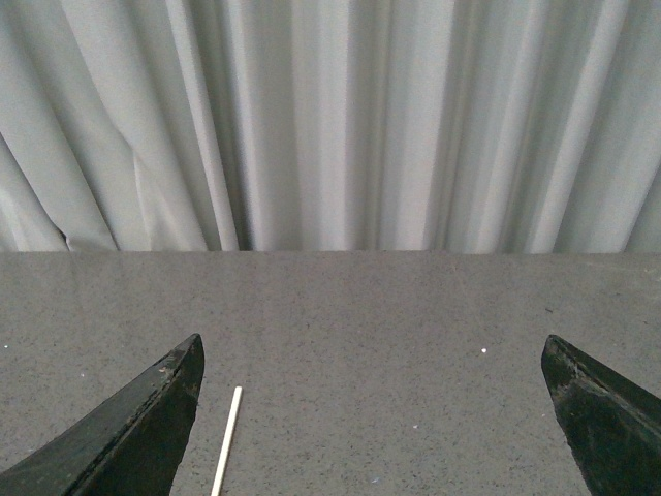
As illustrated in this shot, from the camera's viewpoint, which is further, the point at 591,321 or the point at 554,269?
the point at 554,269

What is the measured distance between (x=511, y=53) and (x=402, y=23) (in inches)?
6.06

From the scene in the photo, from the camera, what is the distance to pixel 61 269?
0.666 m

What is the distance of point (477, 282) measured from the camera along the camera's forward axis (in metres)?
0.626

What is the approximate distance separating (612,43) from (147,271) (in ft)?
2.427

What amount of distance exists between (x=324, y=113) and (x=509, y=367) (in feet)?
1.406

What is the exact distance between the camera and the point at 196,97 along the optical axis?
559 mm

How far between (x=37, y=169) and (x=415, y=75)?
22.42 inches

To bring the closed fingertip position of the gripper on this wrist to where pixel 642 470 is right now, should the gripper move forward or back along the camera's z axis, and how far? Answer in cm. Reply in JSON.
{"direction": "back", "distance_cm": 2.9}

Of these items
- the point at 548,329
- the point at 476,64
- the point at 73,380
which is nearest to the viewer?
the point at 73,380

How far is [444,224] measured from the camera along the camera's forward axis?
2.404 ft

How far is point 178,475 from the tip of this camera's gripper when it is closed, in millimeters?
350

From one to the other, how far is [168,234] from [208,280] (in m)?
0.129

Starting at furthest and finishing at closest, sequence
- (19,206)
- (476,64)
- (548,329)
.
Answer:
(19,206)
(476,64)
(548,329)

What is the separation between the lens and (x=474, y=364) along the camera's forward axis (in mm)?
478

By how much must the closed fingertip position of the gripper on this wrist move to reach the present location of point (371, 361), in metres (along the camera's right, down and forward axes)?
(0.040, 0.105, 0.384)

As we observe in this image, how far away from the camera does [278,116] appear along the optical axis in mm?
617

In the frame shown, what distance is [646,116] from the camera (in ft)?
1.927

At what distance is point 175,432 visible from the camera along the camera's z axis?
3.32 inches

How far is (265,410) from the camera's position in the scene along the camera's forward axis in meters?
0.424

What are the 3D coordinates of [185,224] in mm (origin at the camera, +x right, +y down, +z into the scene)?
(-241, -47, 680)

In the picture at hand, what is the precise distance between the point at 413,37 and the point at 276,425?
20.54 inches

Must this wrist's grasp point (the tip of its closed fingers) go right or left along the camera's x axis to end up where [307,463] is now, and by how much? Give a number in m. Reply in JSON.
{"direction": "left", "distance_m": 0.029}

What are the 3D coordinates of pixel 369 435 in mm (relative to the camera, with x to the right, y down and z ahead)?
(37, 177, 398)

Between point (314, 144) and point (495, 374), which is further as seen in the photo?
point (314, 144)

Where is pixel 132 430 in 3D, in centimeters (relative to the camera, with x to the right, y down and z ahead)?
(-3.4, 3.0, 6.9)

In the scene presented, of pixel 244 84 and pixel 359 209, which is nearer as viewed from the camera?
pixel 244 84
